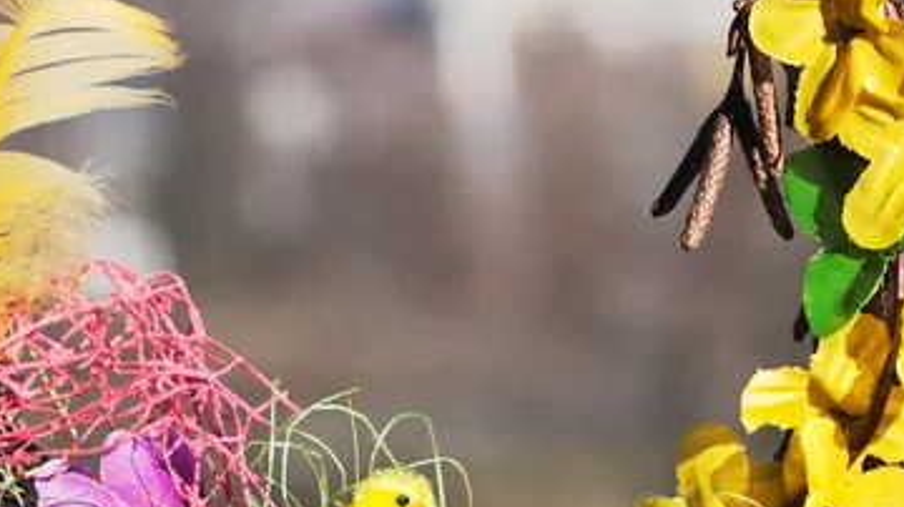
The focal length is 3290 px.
### Give me the depth of the green leaf at <819, 189>. Answer in millimetres.
Approximately 657 mm.

### How wide is the green leaf at <819, 189> where the fingers would close on it? Answer in millimetres.
Approximately 20 mm.

